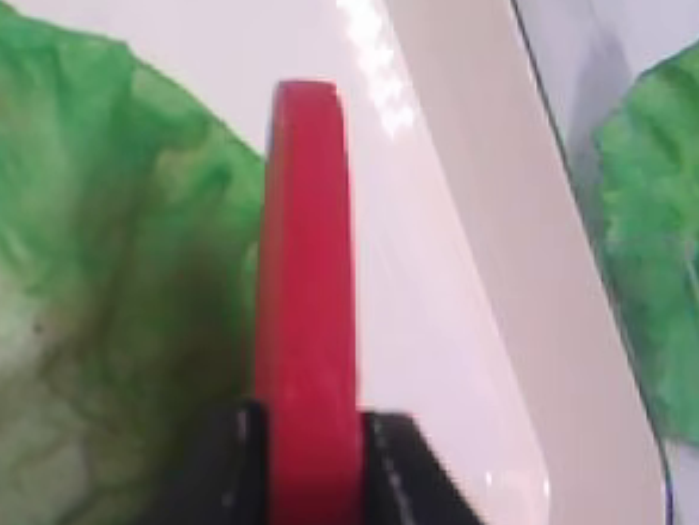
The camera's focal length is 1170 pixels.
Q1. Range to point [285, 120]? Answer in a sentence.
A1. It's about 0.126 m away.

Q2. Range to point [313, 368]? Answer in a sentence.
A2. It's about 0.106 m away.

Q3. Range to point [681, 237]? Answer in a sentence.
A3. It's about 0.284 m away.

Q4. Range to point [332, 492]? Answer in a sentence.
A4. It's about 0.102 m away.

